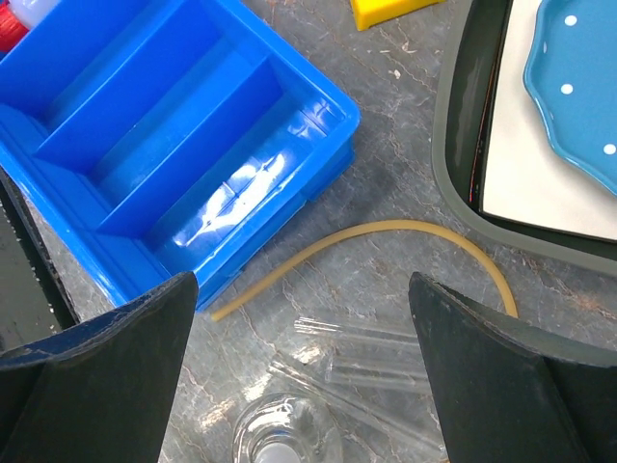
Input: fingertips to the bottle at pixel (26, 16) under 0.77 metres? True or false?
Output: True
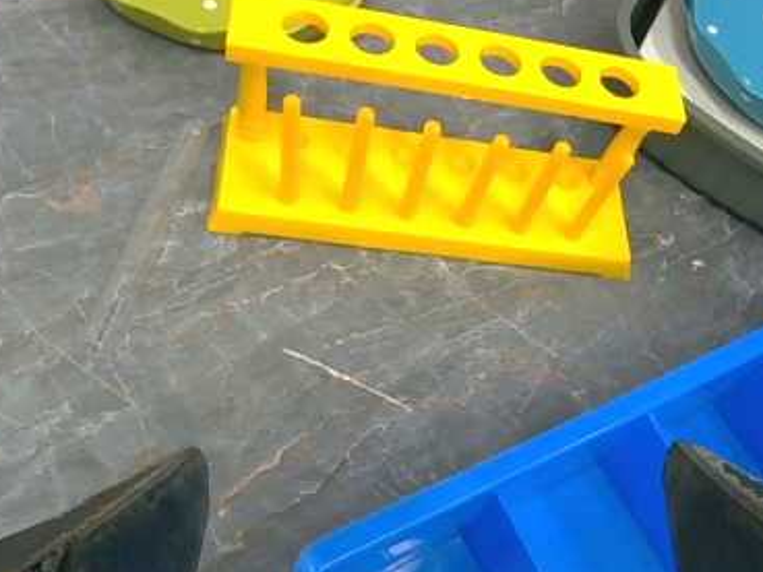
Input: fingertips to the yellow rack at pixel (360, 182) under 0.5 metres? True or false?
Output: True
